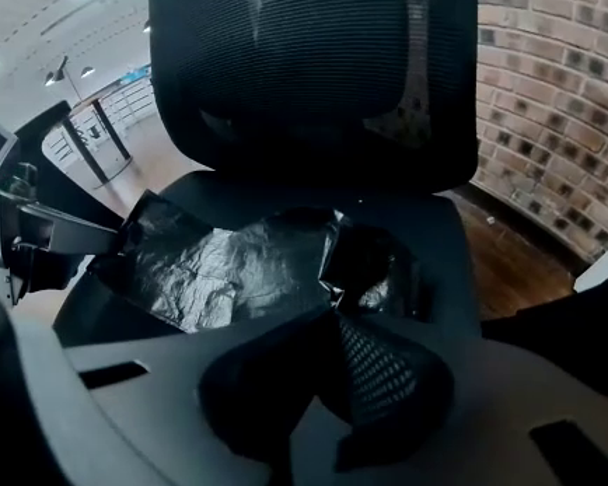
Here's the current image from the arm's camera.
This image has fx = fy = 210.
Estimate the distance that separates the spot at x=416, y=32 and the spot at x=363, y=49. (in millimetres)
52 millimetres

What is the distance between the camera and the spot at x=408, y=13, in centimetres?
9.8 centimetres

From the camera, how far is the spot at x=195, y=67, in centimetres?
21.2 centimetres

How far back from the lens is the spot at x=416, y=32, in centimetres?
10.7 centimetres

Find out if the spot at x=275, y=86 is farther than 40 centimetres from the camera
nope

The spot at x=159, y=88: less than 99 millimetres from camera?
nope

